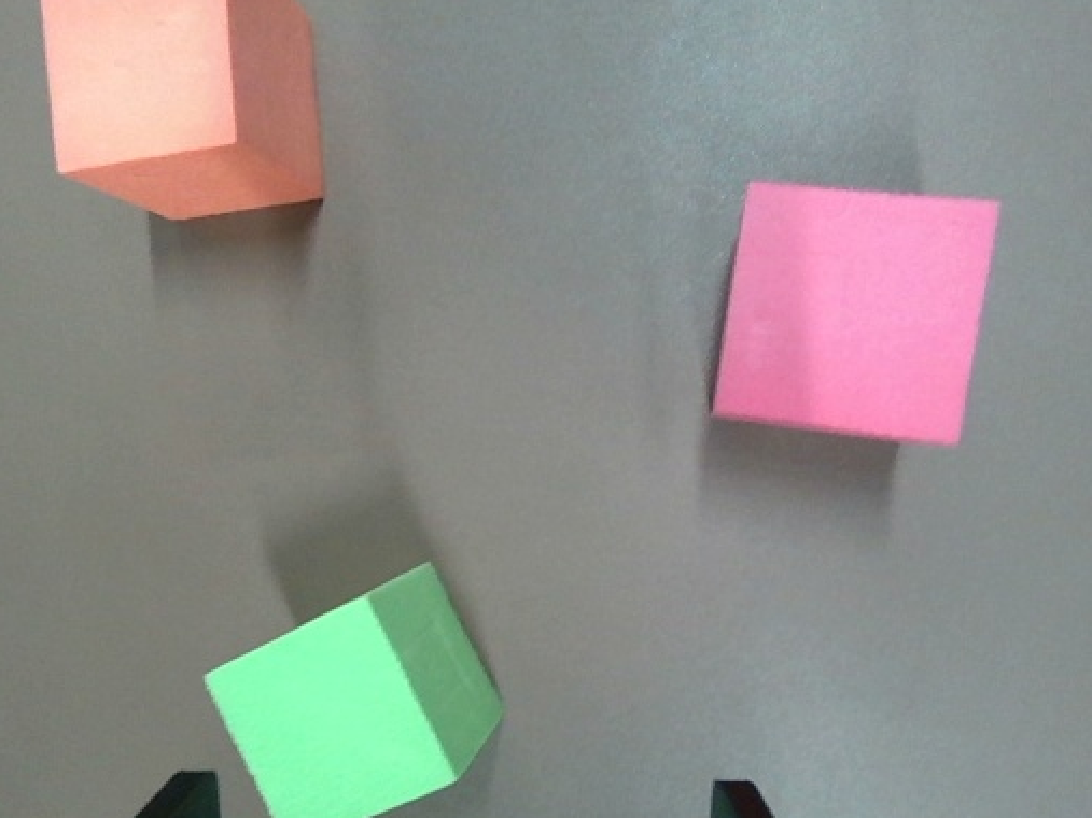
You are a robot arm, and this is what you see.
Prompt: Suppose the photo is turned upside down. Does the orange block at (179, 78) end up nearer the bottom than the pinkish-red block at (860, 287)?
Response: yes

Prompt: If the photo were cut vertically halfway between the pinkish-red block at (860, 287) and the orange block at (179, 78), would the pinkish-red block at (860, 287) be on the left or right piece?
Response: right

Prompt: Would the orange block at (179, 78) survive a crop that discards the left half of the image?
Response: no

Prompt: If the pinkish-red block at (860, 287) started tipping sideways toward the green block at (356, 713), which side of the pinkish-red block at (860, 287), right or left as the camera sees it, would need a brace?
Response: left

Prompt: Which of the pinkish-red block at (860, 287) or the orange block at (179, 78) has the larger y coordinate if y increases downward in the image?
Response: the pinkish-red block

